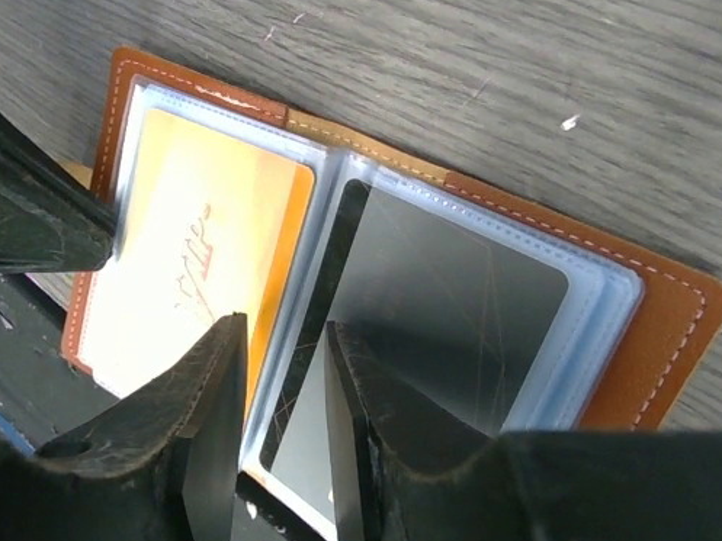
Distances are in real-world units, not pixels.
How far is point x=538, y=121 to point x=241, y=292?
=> 80 millimeters
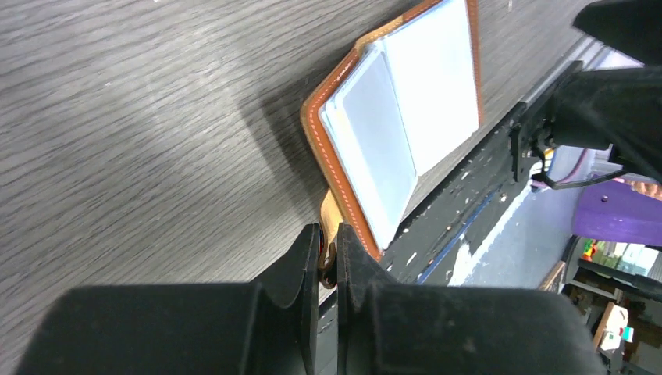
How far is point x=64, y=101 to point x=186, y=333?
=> 106 millimeters
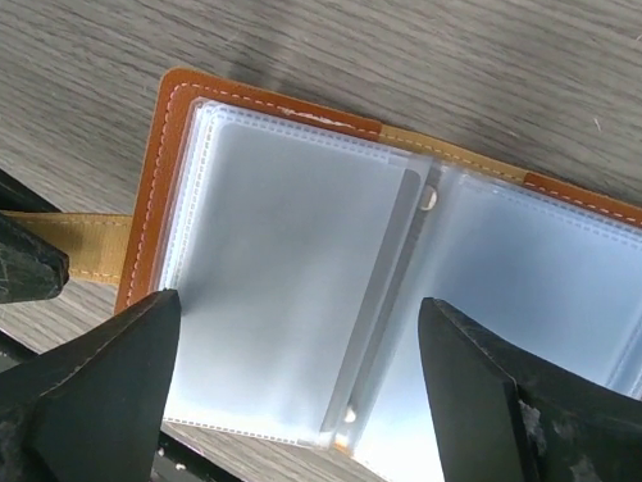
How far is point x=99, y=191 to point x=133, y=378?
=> 98 millimeters
